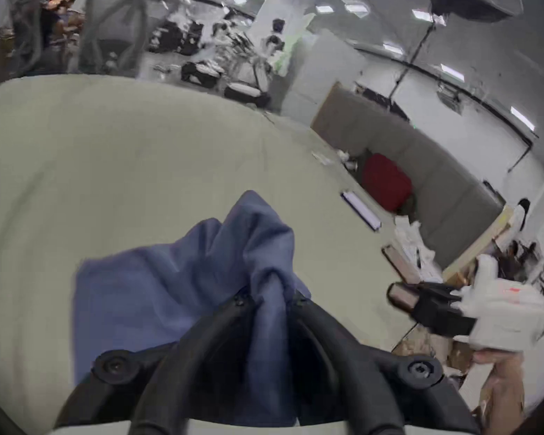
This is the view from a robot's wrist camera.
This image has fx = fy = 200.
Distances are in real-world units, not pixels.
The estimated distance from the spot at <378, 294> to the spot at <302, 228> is 0.203m.
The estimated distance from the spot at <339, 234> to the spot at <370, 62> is 8.394m.
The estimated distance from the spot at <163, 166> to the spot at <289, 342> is 0.343m.
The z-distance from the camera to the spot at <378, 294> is 0.339m.
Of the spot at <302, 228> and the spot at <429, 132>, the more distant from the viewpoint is the spot at <429, 132>.
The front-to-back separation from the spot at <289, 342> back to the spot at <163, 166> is 0.231m.
